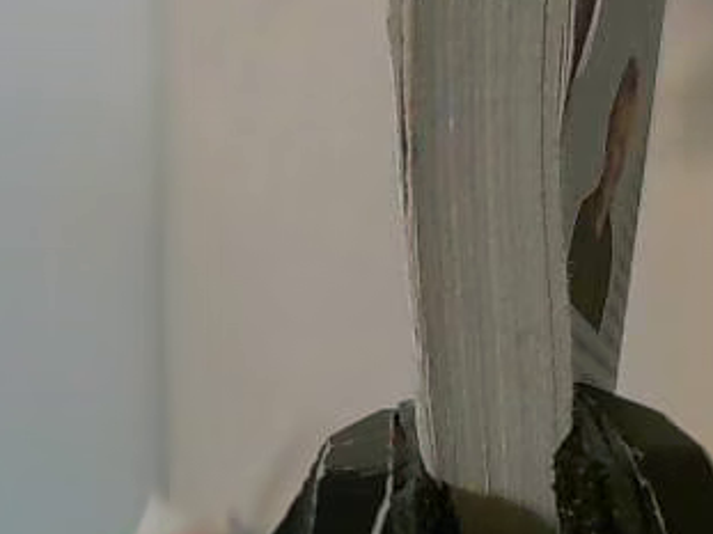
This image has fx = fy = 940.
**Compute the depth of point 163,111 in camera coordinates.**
~87.4 cm.

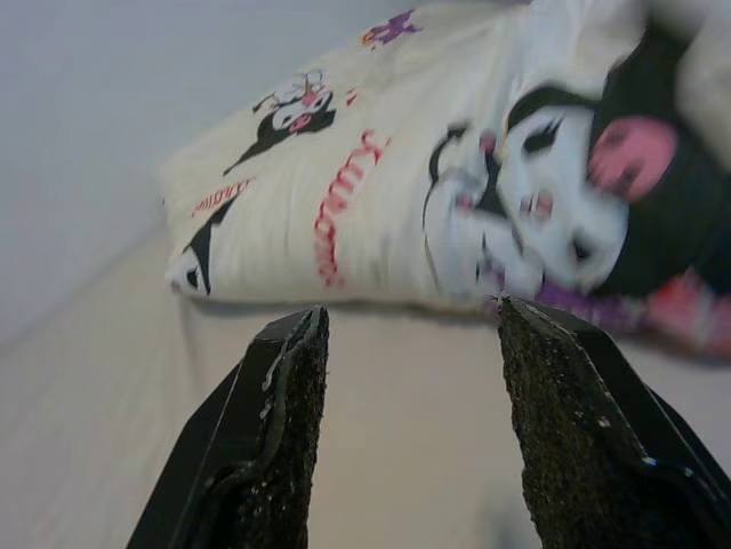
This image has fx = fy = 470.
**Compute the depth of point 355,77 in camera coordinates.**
~74.3 cm.

